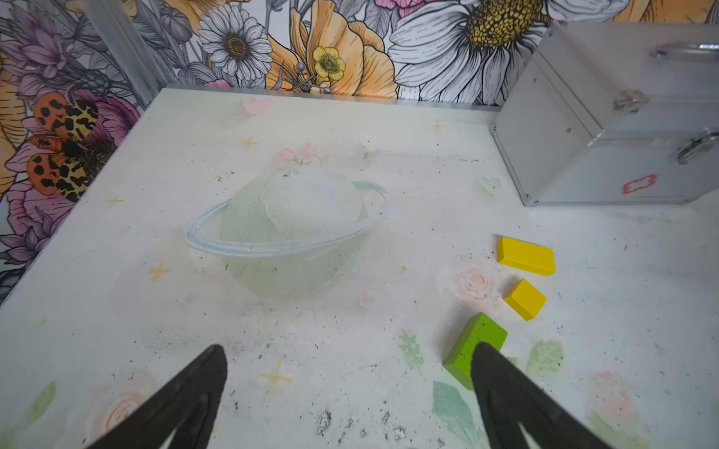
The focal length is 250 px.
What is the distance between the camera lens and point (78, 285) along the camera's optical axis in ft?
0.957

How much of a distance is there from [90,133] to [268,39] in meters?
0.330

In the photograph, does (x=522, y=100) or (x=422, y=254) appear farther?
(x=522, y=100)

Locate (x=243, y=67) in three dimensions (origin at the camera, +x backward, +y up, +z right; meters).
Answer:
(-0.491, 0.270, -0.206)

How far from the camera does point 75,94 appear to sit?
0.391 meters

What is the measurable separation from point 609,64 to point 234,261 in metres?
0.459

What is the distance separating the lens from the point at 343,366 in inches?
10.15

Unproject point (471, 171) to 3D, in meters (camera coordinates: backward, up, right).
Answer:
(-0.398, 0.066, 0.191)

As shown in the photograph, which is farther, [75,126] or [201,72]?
[201,72]

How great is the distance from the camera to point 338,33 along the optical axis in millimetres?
433

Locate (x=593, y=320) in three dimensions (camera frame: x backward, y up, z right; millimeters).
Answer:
(-288, -112, 277)

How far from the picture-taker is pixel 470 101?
1.678ft

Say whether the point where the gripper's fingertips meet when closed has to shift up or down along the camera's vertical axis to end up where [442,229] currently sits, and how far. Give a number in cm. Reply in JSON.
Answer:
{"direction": "up", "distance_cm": 3.5}

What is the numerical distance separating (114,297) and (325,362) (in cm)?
24.8

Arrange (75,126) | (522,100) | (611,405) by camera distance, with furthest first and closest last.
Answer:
1. (75,126)
2. (522,100)
3. (611,405)

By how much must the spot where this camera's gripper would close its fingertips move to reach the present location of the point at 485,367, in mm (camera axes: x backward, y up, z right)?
(6, 2, 48)

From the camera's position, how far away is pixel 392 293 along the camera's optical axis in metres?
0.297

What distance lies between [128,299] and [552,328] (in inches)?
18.83

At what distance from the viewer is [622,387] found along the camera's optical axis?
256mm

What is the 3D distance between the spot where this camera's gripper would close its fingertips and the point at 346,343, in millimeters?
190

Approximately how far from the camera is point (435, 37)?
0.425m

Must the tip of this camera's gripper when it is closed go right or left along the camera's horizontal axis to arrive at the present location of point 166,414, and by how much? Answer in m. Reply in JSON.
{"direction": "left", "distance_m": 0.047}

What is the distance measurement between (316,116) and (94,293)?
0.379 meters

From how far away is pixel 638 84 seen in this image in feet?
0.796

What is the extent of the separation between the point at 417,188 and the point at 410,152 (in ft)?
0.229

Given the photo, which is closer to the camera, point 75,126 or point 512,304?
point 512,304

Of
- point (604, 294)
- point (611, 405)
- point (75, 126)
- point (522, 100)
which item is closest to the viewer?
point (611, 405)
